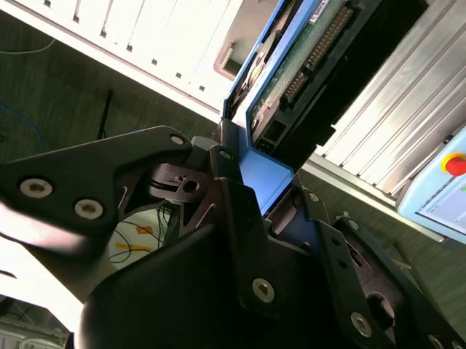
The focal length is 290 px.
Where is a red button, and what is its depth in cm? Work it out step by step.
Pixel: (455, 166)
Edge pixels: (455, 157), (455, 176)
Size in the image = 176 - 157 = 19 px
True size ≈ 2.9 cm
Depth = focal length × true size / size in the image = 290 × 2.9 / 19 = 44.3 cm
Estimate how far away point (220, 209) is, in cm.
8.7
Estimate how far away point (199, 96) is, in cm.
45.8
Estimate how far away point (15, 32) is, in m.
1.169
